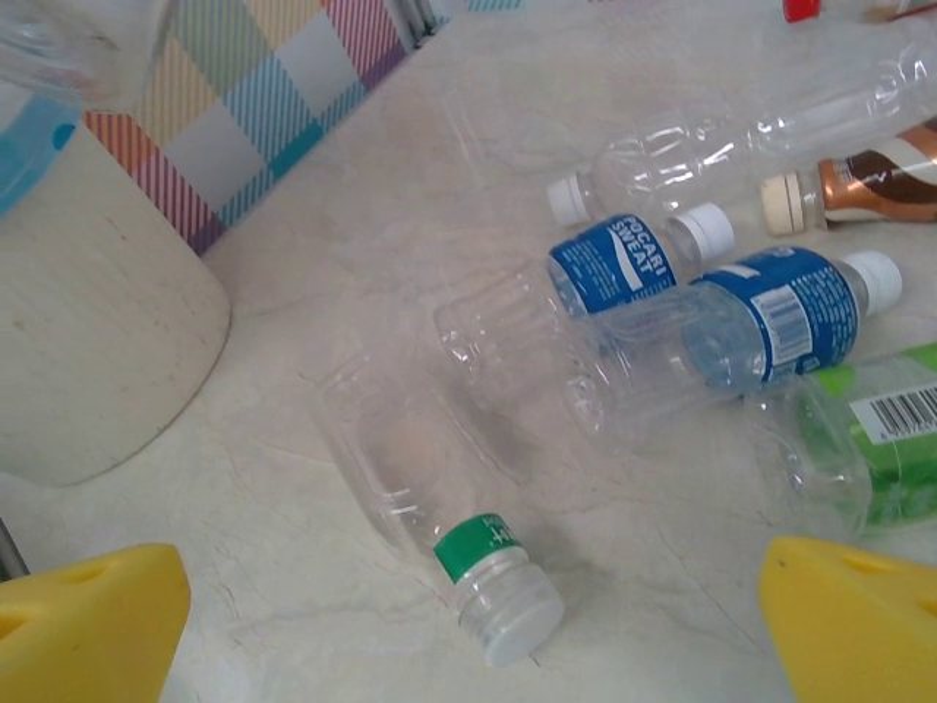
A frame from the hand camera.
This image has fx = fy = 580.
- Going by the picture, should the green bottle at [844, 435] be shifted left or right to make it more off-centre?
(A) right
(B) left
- A
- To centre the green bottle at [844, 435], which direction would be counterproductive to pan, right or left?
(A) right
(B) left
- B
